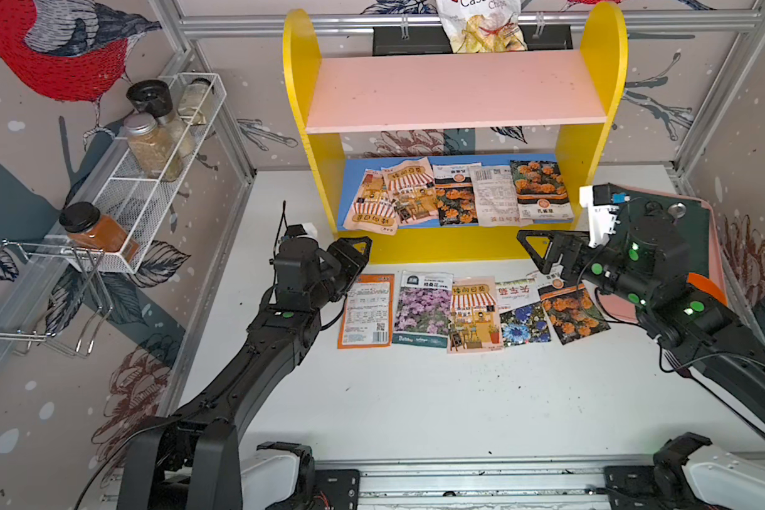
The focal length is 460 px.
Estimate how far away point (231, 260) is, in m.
1.056
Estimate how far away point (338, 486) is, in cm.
74.9
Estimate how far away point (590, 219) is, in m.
0.658
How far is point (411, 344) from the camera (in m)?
0.918
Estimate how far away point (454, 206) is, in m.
0.957
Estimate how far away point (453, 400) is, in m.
0.853
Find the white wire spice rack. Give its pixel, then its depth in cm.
(140, 179), 78.6 cm
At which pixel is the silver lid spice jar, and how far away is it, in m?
(151, 148), 0.725 m
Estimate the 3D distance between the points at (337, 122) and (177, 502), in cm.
52.1
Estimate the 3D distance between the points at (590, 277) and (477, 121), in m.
0.298
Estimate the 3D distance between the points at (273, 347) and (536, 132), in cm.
88.2
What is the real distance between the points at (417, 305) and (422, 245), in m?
0.158
